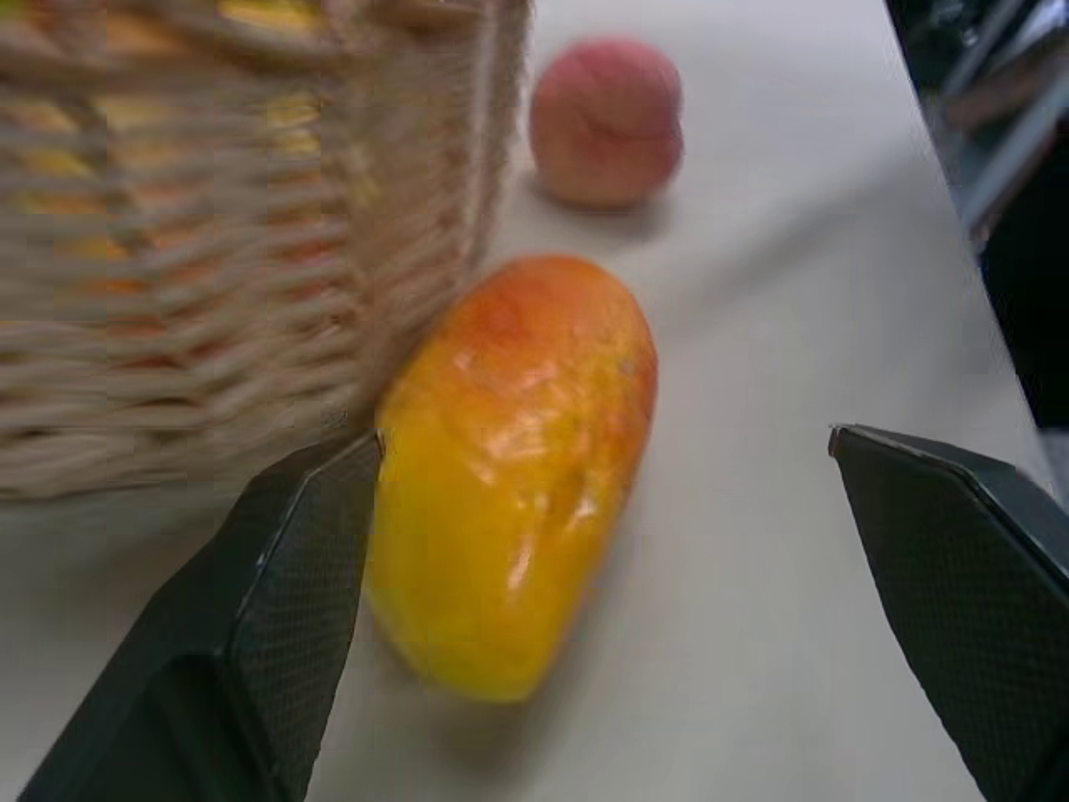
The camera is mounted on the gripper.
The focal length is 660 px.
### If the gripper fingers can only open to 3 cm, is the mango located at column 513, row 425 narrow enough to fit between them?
no

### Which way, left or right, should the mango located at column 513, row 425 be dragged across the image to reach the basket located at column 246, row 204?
left

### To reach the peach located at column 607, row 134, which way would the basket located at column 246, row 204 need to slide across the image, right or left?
right

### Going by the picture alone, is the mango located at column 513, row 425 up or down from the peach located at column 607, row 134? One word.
down

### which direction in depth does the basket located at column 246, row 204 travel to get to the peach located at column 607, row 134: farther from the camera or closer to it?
farther

